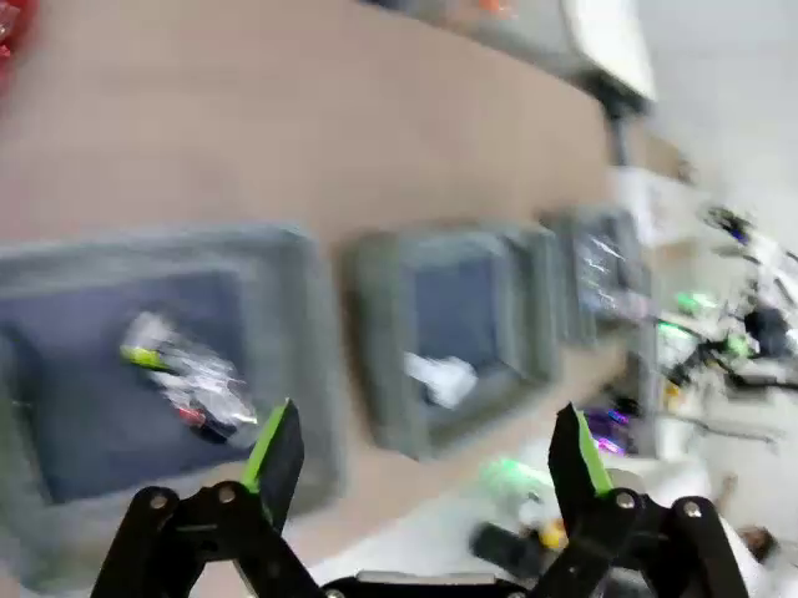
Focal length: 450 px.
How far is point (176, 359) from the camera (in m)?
0.342
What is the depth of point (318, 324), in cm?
40.2
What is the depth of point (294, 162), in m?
0.455
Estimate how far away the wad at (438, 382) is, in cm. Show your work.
Physical size ≈ 6.1 cm
Edges: (437, 404), (441, 359)
Size in pixels = √((441 - 437)² + (404 - 359)²) = 45 px
Distance from the camera = focal length · physical size / size in pixels = 450 · 6.1 / 45 = 61.0 cm
